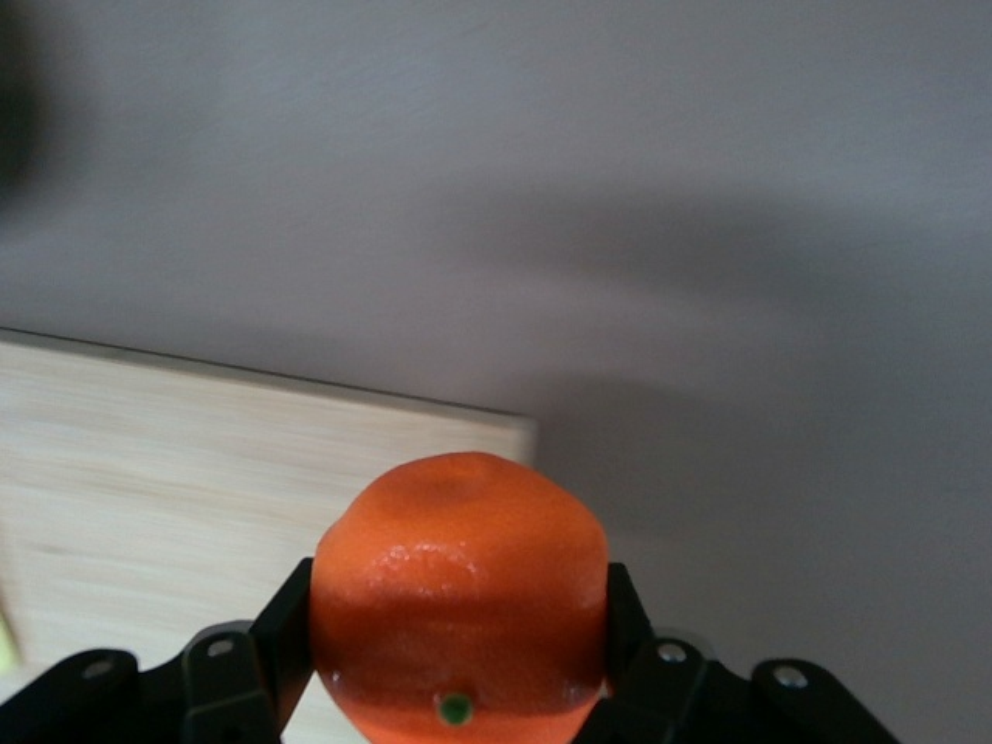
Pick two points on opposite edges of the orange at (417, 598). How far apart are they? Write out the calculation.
Actual span ≈ 6.5 cm
Opposite edges: (310, 598), (605, 598)
Span in pixels = 605 − 310 = 295 px
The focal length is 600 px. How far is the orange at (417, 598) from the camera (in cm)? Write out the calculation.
Depth = focal length × actual span / span in pixels = 600 × 6.5 / 295 = 13.2 cm
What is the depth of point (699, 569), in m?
0.296
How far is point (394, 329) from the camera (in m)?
0.262
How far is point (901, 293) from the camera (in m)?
0.246
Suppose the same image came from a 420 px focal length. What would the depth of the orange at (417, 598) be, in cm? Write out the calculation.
Depth = focal length × actual span / span in pixels = 420 × 6.5 / 295 = 9.3 cm
